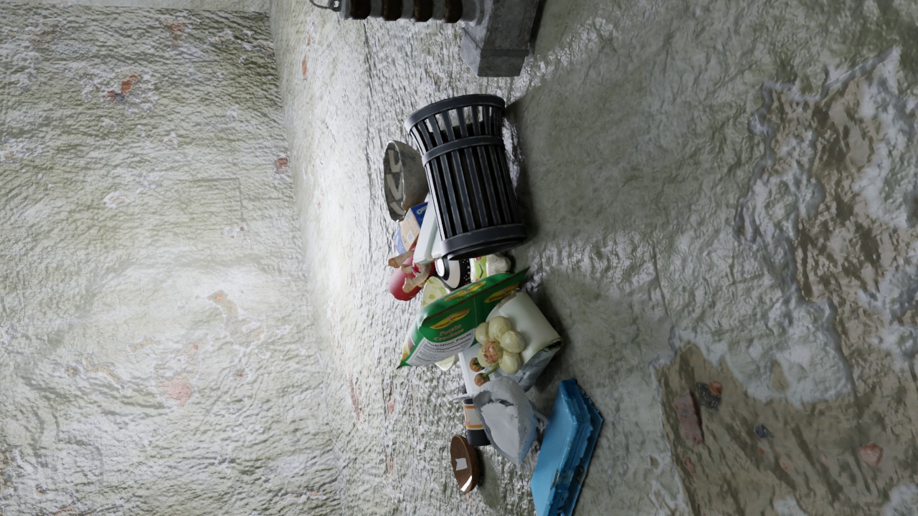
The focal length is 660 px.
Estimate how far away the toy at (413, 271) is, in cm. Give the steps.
Opposite edges: (402, 283), (433, 267)
Actual size across the line of sight: about 7.1 cm
Size in pixels = sqrt((433 - 402)^2 + (283 - 267)^2) = 35 px
Depth = focal length * actual size / size in pixels = 660 * 7.1 / 35 = 133.9 cm
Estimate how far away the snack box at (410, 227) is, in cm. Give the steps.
Opposite edges: (416, 204), (400, 253)
Actual size across the line of sight: about 11.3 cm
Size in pixels = sqrt((416 - 400)^2 + (253 - 204)^2) = 52 px
Depth = focal length * actual size / size in pixels = 660 * 11.3 / 52 = 143.4 cm
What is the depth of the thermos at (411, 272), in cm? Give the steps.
Opposite edges: (410, 250), (410, 299)
Actual size across the line of sight: about 10.8 cm
Size in pixels = 299 - 250 = 49 px
Depth = focal length * actual size / size in pixels = 660 * 10.8 / 49 = 145.5 cm
